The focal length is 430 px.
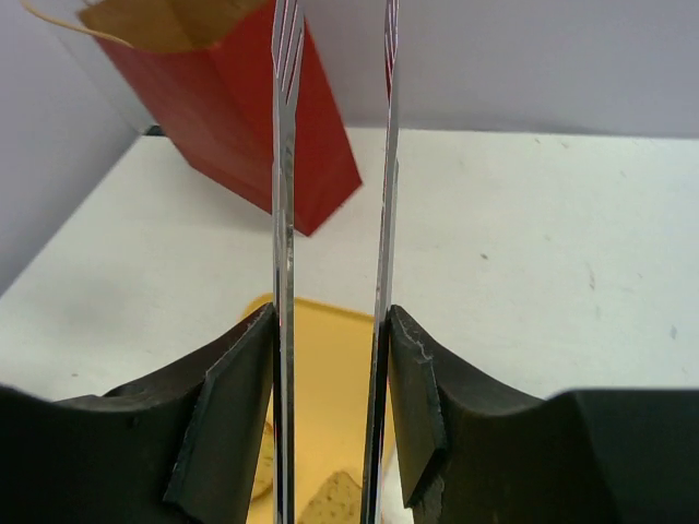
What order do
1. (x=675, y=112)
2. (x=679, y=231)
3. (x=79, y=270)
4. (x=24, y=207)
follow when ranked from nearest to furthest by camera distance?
(x=679, y=231) → (x=675, y=112) → (x=79, y=270) → (x=24, y=207)

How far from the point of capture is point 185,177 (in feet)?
2.411

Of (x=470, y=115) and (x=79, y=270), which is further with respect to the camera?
(x=79, y=270)

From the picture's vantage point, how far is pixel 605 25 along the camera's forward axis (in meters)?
0.466

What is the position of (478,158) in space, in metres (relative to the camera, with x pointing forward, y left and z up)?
(0.582, -0.176, 0.150)

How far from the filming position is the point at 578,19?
0.470 metres

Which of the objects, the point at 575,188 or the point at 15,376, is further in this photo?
the point at 15,376

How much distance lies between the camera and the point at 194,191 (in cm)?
70.5

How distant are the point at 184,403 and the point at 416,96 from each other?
0.631m

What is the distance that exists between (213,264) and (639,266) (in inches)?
20.16

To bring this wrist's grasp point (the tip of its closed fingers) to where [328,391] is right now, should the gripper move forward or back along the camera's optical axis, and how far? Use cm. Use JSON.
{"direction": "forward", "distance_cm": 29.2}

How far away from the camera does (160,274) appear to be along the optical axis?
2.003 ft

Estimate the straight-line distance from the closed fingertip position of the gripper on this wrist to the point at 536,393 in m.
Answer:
0.315

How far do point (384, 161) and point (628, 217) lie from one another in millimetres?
318

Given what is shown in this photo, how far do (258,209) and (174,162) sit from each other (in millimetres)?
249

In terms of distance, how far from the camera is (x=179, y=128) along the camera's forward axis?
0.583 meters

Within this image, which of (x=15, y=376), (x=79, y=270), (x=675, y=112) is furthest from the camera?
(x=79, y=270)

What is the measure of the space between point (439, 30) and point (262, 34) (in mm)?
246

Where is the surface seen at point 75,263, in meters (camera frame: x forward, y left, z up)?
(0.676, 0.437, 0.008)

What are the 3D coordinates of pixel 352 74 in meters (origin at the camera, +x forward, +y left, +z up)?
(0.632, -0.003, 0.287)

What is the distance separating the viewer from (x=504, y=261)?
1.572 ft

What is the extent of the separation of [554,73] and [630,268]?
26.0 centimetres

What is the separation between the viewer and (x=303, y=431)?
423 millimetres

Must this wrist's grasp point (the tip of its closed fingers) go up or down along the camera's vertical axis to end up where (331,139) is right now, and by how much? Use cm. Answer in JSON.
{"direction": "up", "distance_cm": 17.6}

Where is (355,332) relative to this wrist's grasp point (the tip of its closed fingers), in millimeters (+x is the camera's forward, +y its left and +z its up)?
(323, -13, -54)

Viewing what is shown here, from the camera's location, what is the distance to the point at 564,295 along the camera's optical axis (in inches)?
17.25

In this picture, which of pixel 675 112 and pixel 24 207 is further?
pixel 24 207
